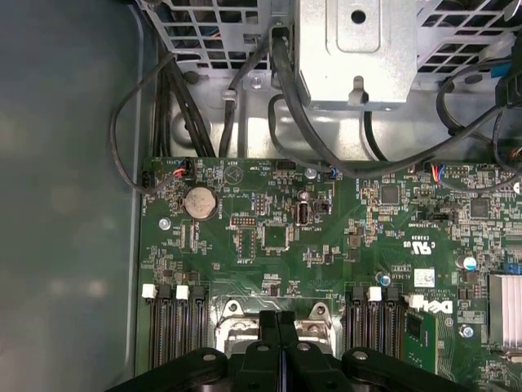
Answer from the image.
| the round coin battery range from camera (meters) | 0.206 |
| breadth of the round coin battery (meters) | 0.021 |
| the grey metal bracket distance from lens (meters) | 0.132 |
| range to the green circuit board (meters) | 0.210 |
